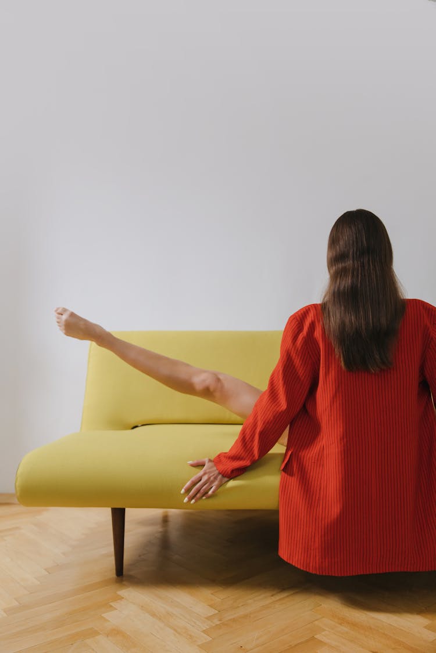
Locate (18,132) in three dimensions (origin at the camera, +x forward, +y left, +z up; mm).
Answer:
(2879, 1007, 982)

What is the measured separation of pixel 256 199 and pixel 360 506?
1.79 metres

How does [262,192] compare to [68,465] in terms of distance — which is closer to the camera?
[68,465]

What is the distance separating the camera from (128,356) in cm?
187

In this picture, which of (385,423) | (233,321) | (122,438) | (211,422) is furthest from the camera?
(233,321)

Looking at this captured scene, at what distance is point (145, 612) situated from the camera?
150 centimetres

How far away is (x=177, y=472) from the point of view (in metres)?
1.56

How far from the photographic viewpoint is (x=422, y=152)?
296 cm

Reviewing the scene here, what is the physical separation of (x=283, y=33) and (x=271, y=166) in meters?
0.71

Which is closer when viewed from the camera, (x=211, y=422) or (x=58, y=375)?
(x=211, y=422)

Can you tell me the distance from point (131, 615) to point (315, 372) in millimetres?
805

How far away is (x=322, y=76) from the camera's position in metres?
2.95

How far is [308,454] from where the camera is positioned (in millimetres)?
1561

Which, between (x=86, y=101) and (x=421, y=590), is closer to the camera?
(x=421, y=590)

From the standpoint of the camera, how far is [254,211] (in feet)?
9.41

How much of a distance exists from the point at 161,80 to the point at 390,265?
1.87m

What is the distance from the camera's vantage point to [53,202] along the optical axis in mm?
2877

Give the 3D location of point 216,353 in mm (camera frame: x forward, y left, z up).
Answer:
(2336, 6, -112)

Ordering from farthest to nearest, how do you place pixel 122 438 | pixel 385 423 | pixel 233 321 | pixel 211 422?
pixel 233 321
pixel 211 422
pixel 122 438
pixel 385 423

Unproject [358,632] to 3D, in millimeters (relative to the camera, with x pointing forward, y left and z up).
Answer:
(1398, -345, -752)

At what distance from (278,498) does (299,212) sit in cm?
170

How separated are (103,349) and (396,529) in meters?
1.32

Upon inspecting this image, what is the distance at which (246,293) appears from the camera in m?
2.84
